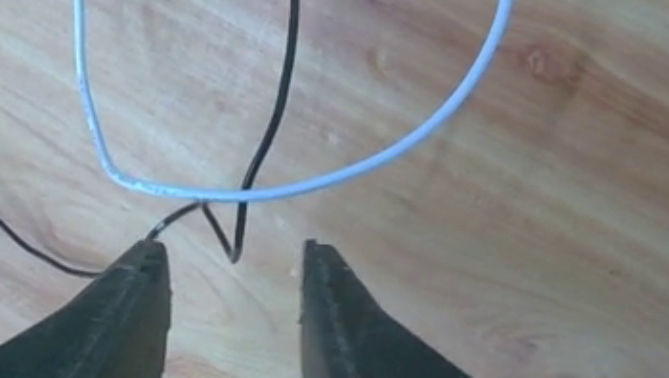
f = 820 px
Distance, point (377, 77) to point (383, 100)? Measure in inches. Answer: ~0.2 inches
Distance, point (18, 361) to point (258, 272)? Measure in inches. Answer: ~3.9 inches
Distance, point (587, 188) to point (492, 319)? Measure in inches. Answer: ~1.3 inches
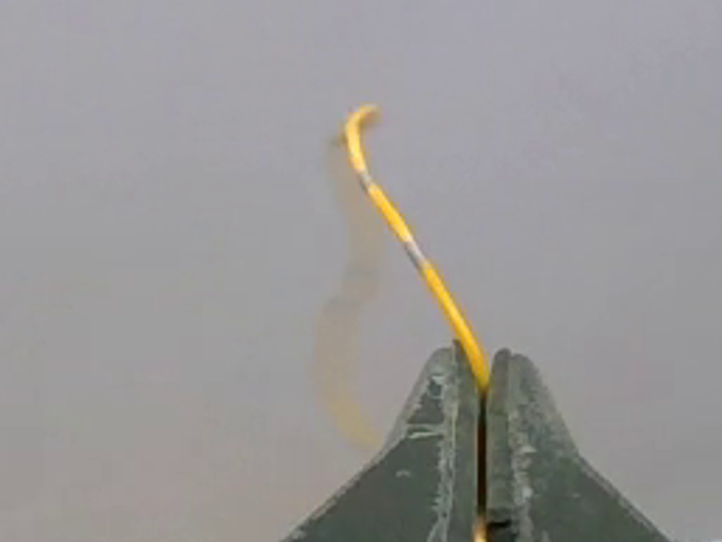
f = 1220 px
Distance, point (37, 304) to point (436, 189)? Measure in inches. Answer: ~9.3 inches
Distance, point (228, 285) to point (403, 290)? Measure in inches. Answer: ~4.0 inches
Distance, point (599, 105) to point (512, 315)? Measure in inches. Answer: ~5.6 inches
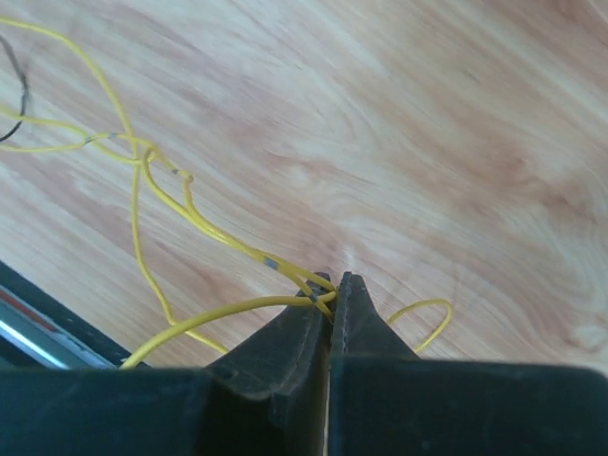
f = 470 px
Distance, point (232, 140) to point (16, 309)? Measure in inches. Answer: ~7.3 inches
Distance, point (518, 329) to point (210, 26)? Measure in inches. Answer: ~7.2 inches
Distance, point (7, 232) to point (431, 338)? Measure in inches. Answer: ~9.2 inches
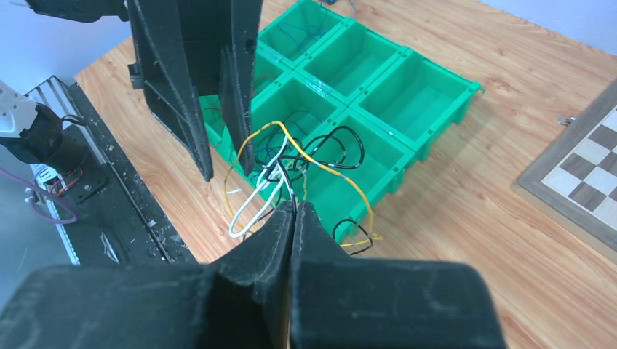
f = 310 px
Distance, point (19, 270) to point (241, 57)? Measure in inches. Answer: ~24.4 inches
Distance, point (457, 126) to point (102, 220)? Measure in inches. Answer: ~24.5 inches
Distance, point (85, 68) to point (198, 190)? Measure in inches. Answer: ~19.9 inches
